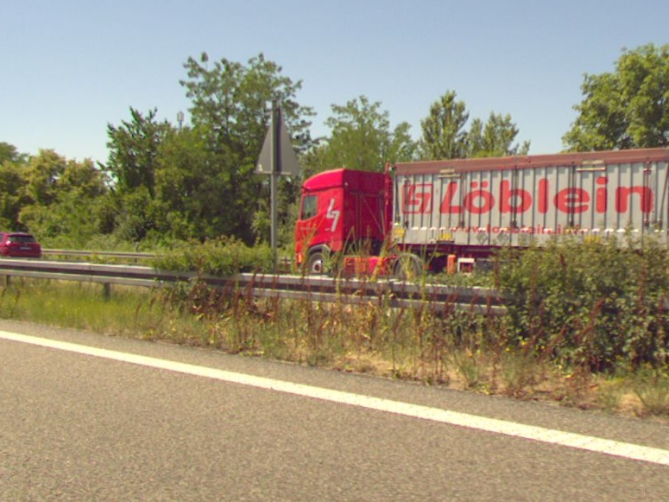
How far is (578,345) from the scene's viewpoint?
813 centimetres

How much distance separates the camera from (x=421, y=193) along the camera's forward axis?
2783 centimetres

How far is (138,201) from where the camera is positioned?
58.1m

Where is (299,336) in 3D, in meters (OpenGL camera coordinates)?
(-0.42, -1.06, -11.10)

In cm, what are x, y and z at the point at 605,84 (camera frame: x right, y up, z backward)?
(1131, 674, -3481)

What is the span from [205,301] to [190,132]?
4435cm

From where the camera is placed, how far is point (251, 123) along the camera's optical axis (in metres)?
53.9

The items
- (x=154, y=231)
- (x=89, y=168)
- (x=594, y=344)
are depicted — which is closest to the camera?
(x=594, y=344)

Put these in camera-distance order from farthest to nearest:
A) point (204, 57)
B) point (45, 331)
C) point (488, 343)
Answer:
1. point (204, 57)
2. point (45, 331)
3. point (488, 343)

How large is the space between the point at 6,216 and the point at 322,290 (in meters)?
70.6

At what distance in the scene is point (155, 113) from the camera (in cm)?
6040

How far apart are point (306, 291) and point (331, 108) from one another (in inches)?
1429

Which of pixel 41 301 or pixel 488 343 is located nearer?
pixel 488 343

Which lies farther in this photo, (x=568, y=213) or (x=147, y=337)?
(x=568, y=213)

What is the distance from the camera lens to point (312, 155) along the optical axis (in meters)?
52.4

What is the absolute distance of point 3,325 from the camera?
1360cm

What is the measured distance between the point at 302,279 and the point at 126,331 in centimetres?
314

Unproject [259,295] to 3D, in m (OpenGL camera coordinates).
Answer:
(-1.01, -0.59, -11.99)

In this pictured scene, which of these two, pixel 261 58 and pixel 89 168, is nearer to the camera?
pixel 261 58

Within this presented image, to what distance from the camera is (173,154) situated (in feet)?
181

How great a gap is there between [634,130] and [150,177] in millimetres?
37972

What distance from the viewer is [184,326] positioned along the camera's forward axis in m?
12.2

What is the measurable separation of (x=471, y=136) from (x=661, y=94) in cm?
2033
